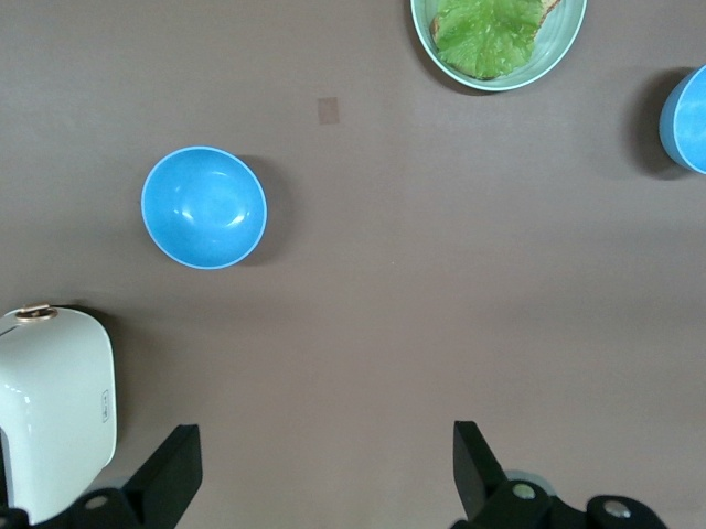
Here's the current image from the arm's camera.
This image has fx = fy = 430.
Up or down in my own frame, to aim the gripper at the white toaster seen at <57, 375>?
down
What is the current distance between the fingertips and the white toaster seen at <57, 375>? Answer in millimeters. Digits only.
413
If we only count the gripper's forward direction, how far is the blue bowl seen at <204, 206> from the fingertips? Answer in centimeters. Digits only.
36.3
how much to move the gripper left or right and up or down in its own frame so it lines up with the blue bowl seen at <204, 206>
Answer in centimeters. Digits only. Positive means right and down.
-17.4, -10.7
